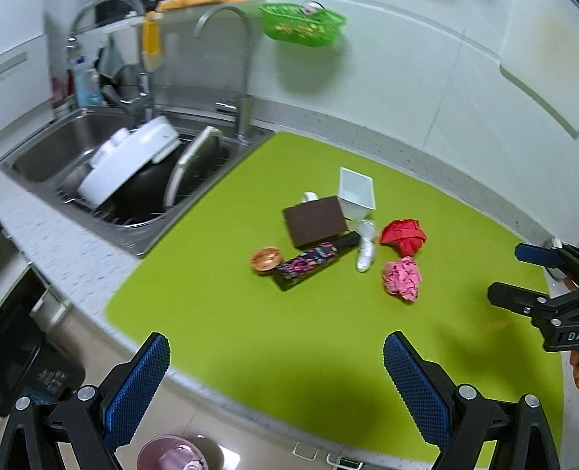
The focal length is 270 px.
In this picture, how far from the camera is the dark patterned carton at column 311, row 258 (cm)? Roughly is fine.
29 cm

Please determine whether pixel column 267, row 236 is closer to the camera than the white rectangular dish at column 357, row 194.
yep

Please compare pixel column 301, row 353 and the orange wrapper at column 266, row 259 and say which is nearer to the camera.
pixel column 301, row 353

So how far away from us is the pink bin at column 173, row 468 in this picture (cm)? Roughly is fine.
55 cm

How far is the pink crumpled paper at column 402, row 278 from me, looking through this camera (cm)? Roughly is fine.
28 cm

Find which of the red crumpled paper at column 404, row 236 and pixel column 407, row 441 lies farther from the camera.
the red crumpled paper at column 404, row 236

